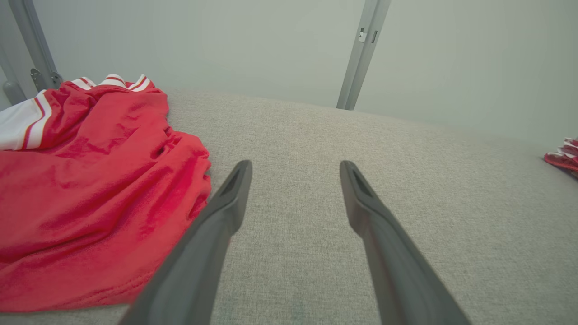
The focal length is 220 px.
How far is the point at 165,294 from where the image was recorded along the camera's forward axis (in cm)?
5.5

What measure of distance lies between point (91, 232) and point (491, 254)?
0.336 meters

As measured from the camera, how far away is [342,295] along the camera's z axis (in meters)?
0.158

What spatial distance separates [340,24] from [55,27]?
74.6cm

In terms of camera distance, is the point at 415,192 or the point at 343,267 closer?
the point at 343,267

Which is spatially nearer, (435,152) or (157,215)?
(157,215)

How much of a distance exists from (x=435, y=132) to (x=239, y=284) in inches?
16.23

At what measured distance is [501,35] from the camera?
550 mm

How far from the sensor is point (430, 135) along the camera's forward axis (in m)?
0.382

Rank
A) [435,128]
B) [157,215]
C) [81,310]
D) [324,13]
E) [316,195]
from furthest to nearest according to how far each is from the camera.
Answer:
[324,13], [435,128], [316,195], [157,215], [81,310]

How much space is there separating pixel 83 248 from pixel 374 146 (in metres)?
0.326

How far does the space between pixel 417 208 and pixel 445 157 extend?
0.146 m

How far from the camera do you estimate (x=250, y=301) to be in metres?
0.147

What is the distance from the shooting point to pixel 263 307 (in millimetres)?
145

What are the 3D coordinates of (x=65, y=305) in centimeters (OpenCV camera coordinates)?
(-13.2, 8.9, 11.9)

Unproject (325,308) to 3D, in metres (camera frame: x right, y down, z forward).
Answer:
(0.025, 0.106, 0.150)

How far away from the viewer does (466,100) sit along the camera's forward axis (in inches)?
25.65

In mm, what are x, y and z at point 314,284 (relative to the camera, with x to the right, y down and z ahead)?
(18, 94, 161)

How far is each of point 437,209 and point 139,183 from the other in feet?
0.933

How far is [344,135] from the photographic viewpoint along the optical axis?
0.328m

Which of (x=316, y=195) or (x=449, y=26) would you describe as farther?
(x=449, y=26)

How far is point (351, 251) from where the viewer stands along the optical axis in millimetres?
184

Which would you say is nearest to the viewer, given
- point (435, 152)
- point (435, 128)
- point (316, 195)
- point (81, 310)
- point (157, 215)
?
point (81, 310)
